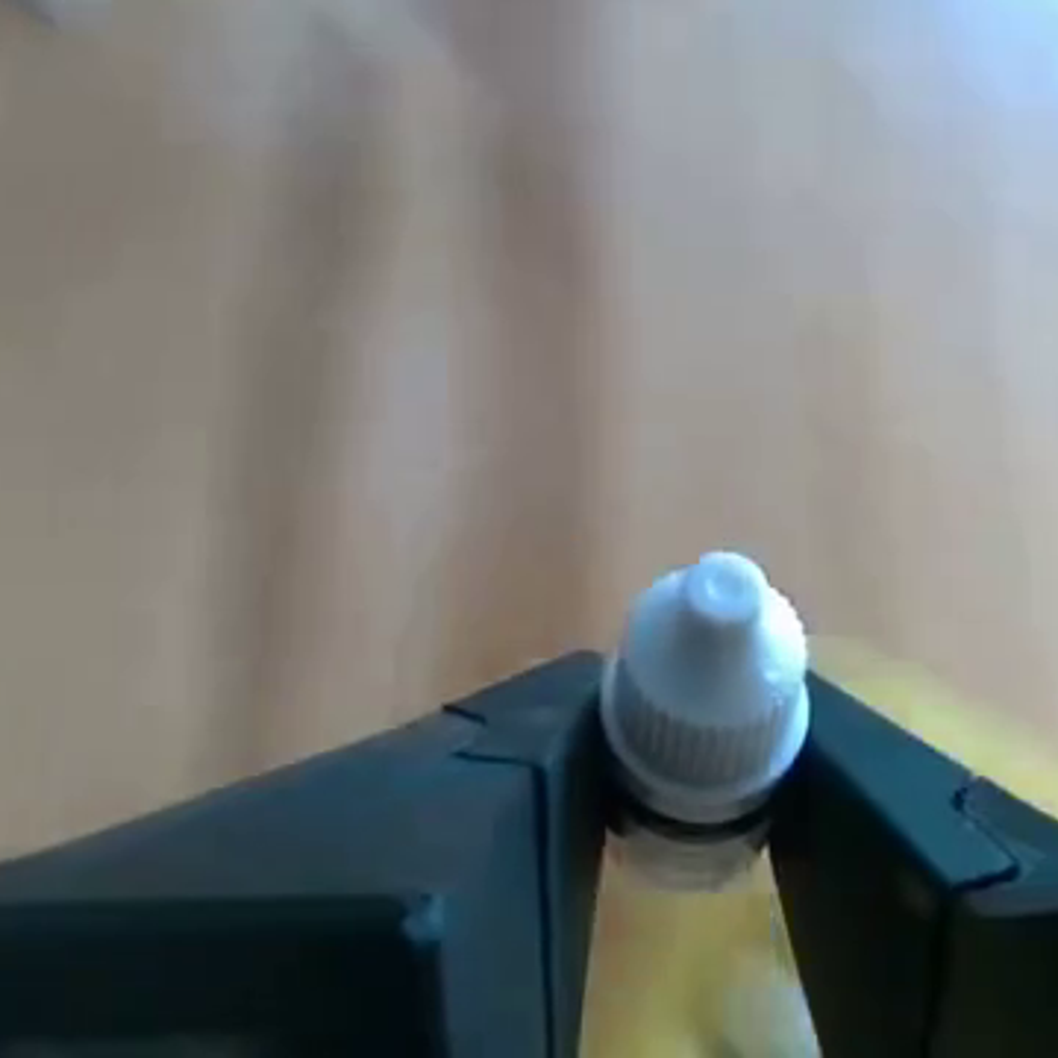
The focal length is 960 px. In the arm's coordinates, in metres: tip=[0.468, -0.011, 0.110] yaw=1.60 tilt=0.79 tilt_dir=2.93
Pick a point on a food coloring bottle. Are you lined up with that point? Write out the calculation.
Food coloring bottle: pixel (712, 683)
Spot straight below the gripper: (692, 694)
Gap right in the image: about -0.007 m (measured parallel to the ground, though from here the point appears right of the landing spot)
Gap up in the image: about -0.007 m
Image right, in the arm's axes = (cos(yaw), sin(yaw)) = (cos(1.60), sin(1.60)) = (-0.029, 1.000)
Image up, in the arm's axes = (-sin(yaw), cos(yaw)) = (-1.000, -0.029)
Move = gap right * image right + gap up * image up = -0.007 * (-0.029, 1.000) + (-0.007) * (-1.000, -0.029) = (0.007, -0.007) m
Goal = tip + move = (0.468, -0.011) + (0.007, -0.007) = (0.475, -0.018) m
Distance to move = sqrt(0.007^2 + (-0.007)^2) = 0.010 m
Lined up (within 0.02 m)? 0.010 < 0.02, so yes
